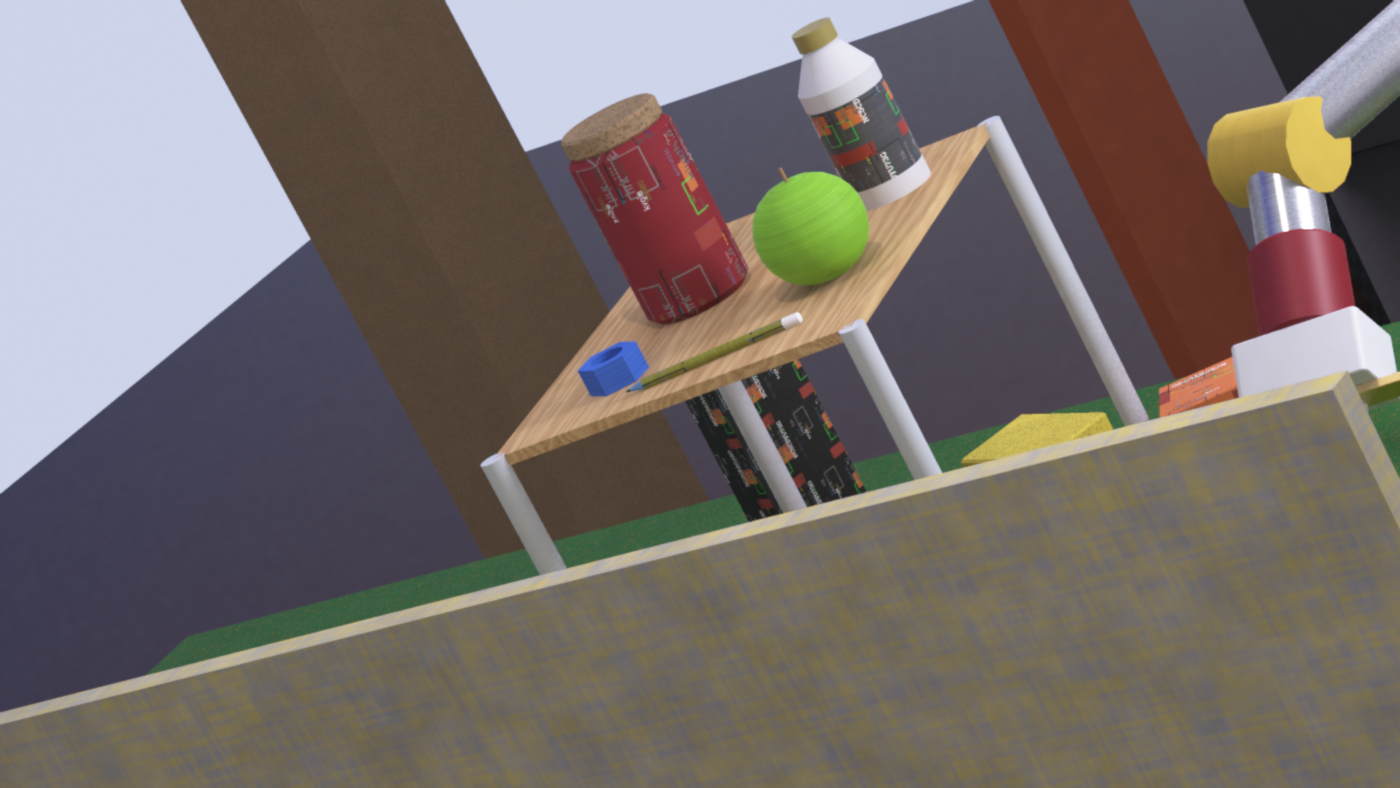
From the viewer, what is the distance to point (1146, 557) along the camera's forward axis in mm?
2213

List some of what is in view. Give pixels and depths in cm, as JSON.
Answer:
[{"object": "jar", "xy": [654, 209], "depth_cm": 297.5}, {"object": "nut", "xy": [613, 369], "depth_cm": 291.6}]

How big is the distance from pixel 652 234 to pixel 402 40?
8.269 feet

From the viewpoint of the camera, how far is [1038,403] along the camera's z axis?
583.2 centimetres

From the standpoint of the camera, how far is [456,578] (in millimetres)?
3850

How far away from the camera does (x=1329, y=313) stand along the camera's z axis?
2698 mm

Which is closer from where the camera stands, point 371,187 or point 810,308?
point 810,308

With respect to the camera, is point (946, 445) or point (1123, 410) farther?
point (946, 445)

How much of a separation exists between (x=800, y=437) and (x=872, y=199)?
38.6 centimetres

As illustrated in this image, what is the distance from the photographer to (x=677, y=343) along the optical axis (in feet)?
9.708

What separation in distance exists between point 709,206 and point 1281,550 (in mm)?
903

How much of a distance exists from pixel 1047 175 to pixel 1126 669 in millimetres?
4648

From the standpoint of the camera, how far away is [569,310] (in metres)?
5.591

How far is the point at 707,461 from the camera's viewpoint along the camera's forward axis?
6.326m

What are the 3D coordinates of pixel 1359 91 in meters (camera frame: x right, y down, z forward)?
(0.420, -0.193, 2.764)

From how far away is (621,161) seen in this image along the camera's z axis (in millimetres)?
2966

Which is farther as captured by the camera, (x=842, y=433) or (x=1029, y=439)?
(x=842, y=433)

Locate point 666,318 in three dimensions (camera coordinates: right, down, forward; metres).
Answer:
(-0.023, -0.052, 3.006)
